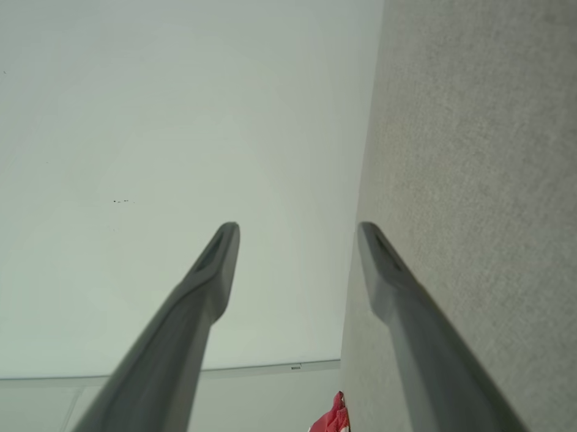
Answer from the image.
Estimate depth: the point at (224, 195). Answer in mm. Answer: 701mm
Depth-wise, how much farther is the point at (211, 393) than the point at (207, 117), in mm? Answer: 471mm
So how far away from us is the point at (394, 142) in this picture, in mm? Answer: 290mm
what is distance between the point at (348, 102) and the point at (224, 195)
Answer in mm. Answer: 341mm
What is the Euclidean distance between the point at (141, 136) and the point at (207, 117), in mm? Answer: 146mm
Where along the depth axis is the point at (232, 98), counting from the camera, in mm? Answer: 578mm
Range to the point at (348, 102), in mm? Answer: 589mm
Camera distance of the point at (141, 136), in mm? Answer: 614mm
